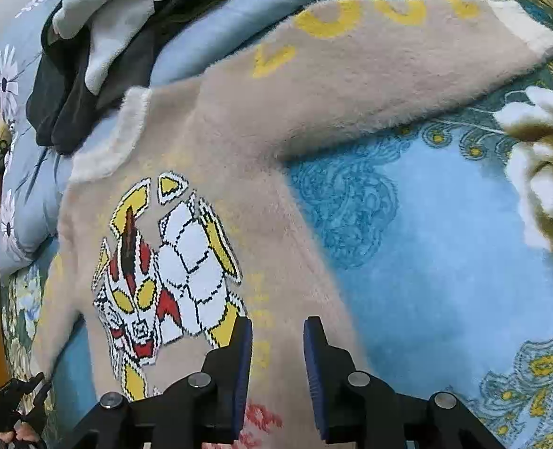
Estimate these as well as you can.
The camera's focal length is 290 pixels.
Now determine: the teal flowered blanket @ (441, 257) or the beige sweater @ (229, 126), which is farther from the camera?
The beige sweater.
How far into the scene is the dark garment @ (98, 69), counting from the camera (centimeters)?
26.0 centimetres.
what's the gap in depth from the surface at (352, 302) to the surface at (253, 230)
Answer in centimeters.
3.0 centimetres.
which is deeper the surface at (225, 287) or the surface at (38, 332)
The surface at (38, 332).
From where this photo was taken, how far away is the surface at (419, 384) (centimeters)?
15.7 centimetres.
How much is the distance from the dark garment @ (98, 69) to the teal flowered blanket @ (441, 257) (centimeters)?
39.2 centimetres.
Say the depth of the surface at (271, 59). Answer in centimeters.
22.0 centimetres.
